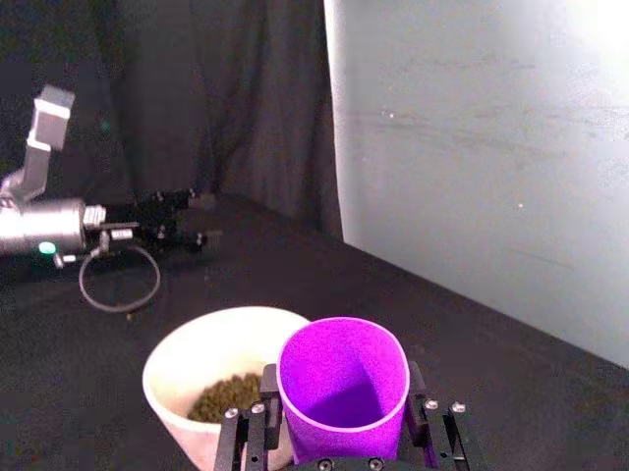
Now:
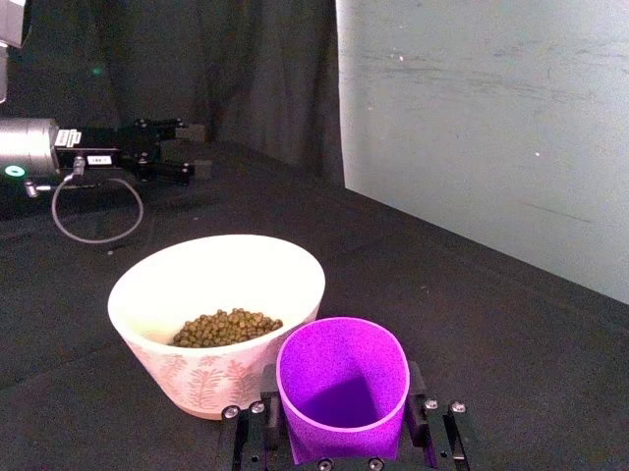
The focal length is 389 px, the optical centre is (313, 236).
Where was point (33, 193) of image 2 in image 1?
[61, 265]
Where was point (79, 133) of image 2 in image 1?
[103, 210]
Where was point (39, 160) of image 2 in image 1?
[69, 237]
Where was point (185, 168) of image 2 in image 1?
[198, 239]
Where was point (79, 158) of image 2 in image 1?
[104, 234]
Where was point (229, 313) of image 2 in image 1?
[243, 378]
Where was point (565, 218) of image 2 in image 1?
[550, 264]
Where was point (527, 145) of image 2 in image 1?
[510, 197]
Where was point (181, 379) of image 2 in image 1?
[207, 449]
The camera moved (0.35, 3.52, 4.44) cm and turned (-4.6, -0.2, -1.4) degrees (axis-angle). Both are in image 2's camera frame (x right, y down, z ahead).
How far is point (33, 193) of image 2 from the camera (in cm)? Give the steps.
In image 1: (61, 265)
Lens distortion: small
With the camera's turn undone = (61, 265) rotated by (4.6, 0.2, 1.4) degrees = (63, 228)
Parallax in y = 228 - 193 = 35 px
Pixels from centre = 228 - 236 = -8 px
Depth = (focal length * move down - pixels from centre * move ahead) / parallax = (389 * 3.52 - (-8) * 4.44) / 35 = (1369.28 - (-35.52)) / 35 = 1404.8 / 35 = 40.1 cm
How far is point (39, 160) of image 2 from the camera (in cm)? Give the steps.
In image 1: (69, 237)
Lens distortion: small
With the camera's turn undone = (69, 237) rotated by (4.6, 0.2, 1.4) degrees = (70, 200)
Parallax in y = 200 - 160 = 40 px
Pixels from centre = 200 - 236 = -36 px
Depth = (focal length * move down - pixels from centre * move ahead) / parallax = (389 * 3.52 - (-36) * 4.44) / 40 = (1369.28 - (-159.84)) / 40 = 1529.12 / 40 = 38.2 cm
